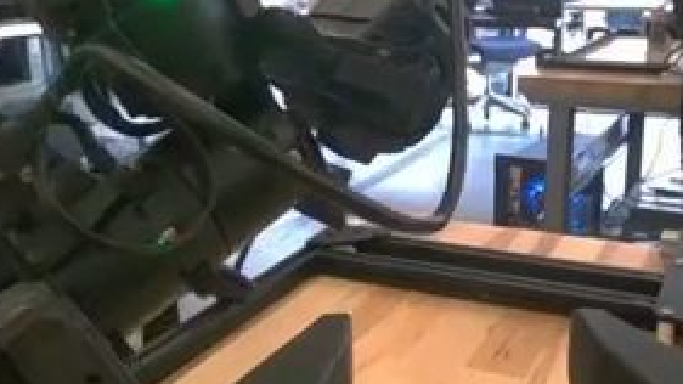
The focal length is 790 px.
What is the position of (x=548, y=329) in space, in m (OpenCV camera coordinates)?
(0.161, 0.106, 0.600)

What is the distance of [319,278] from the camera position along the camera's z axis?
712mm

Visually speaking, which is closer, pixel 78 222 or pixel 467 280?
pixel 78 222

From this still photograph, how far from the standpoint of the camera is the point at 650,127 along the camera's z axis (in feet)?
9.506

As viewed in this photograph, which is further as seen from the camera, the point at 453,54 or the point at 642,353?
the point at 453,54

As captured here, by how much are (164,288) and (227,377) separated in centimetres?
27.1

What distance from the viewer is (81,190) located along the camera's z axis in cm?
28.3

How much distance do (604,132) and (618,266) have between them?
1.962 m

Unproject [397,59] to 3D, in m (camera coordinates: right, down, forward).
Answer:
(0.023, -0.054, 0.319)

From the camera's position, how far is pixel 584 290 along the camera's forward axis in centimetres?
63.2

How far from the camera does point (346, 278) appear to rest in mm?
710

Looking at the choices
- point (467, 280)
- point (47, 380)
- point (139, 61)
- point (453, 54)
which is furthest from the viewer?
point (467, 280)

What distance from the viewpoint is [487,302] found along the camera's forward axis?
0.653m

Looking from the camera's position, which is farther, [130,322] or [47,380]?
[130,322]

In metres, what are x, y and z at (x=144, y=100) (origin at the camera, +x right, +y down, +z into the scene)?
(-0.068, -0.032, 0.282)

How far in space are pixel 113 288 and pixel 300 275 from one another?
1.387 ft

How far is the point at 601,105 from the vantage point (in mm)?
1791

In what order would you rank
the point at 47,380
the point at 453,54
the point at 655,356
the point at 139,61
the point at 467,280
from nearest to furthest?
1. the point at 655,356
2. the point at 47,380
3. the point at 139,61
4. the point at 453,54
5. the point at 467,280

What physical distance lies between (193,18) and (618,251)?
560 millimetres

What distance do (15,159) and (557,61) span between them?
1.860 meters

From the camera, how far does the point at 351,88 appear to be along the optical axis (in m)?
0.312

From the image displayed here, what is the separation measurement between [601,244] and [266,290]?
33.2 cm

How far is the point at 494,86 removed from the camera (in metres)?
4.206
